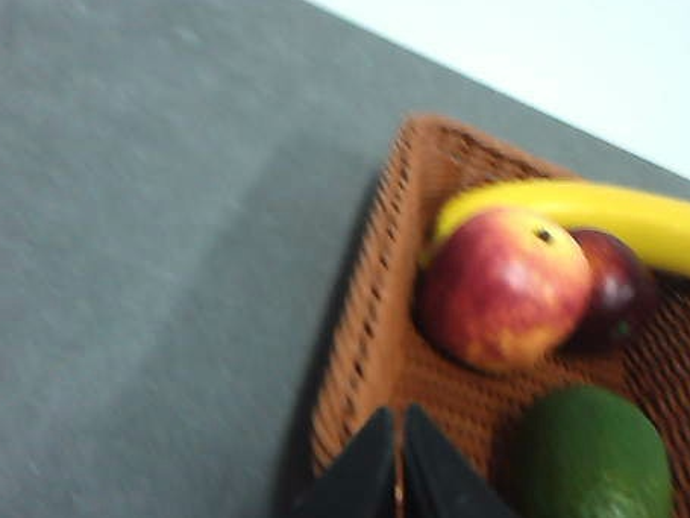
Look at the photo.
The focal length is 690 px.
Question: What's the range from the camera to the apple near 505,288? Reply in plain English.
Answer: Relative to the camera, the apple near 505,288 sits at a depth of 27.8 cm.

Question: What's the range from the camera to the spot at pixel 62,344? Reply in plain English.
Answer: Relative to the camera, the spot at pixel 62,344 sits at a depth of 25.7 cm.

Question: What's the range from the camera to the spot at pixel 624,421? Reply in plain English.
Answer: Relative to the camera, the spot at pixel 624,421 sits at a depth of 24.7 cm.

